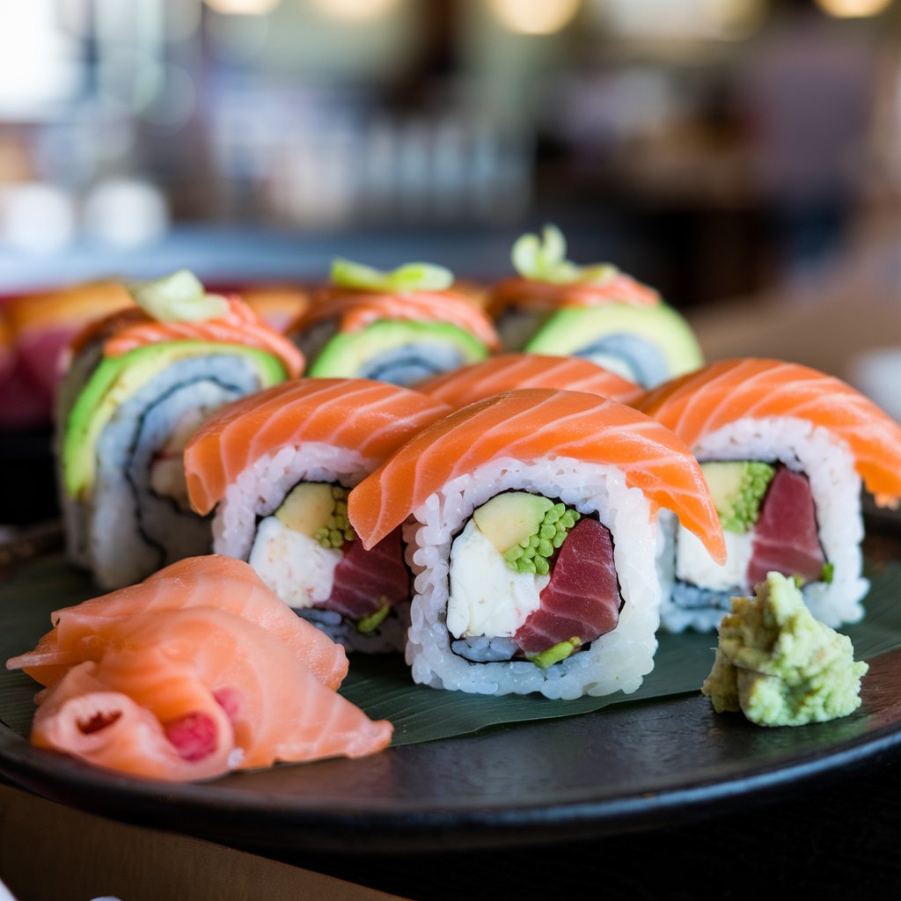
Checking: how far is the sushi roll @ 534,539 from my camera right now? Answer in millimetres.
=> About 321 mm.
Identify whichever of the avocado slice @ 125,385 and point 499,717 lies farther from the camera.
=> The avocado slice @ 125,385.
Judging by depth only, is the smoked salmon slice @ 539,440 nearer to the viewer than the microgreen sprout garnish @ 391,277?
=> Yes.
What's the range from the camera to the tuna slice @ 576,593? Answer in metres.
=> About 0.322 m.
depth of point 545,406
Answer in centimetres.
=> About 32.1 cm.
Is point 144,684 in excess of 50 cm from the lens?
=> No.
